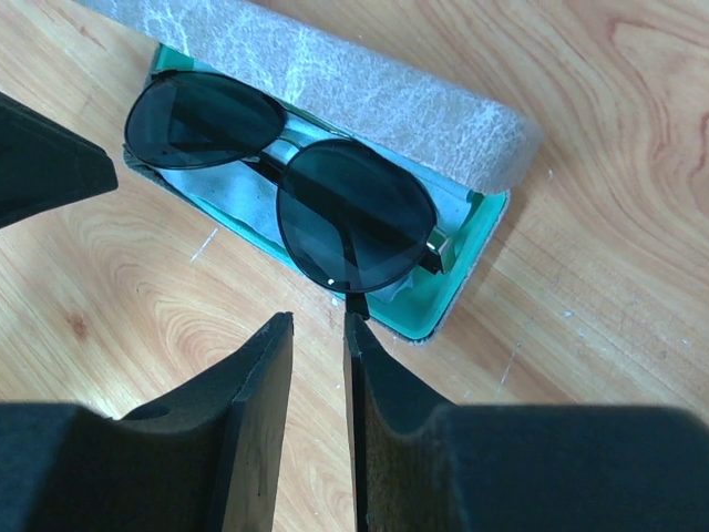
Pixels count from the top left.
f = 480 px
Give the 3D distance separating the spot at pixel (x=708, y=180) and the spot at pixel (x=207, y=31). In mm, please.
152 mm.
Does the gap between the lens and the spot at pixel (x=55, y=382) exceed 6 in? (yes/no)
Yes.
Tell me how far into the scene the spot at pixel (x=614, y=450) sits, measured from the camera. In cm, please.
3.2 cm.
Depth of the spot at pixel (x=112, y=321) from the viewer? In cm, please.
25.3 cm.
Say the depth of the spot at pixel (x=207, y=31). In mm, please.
112 mm.
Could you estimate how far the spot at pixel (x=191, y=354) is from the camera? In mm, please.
235 mm.
